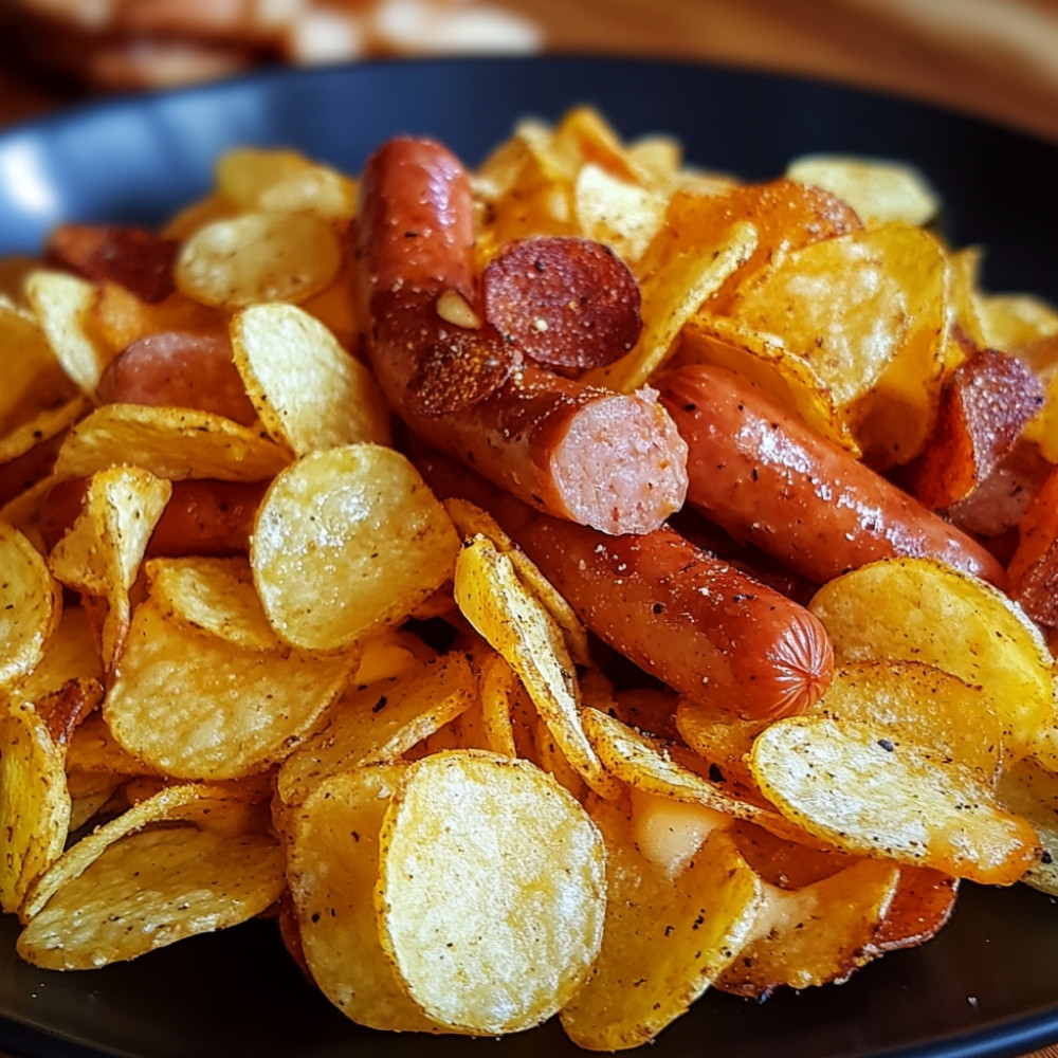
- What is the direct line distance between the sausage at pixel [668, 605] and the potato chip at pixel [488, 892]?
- about 59 mm
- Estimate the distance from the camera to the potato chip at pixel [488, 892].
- about 314 mm
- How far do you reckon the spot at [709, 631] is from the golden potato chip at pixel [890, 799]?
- about 43 mm
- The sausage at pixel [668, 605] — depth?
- about 328 mm
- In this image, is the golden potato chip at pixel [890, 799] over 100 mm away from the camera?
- yes
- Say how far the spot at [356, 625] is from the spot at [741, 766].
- about 76 mm
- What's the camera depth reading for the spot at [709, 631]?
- about 322 mm
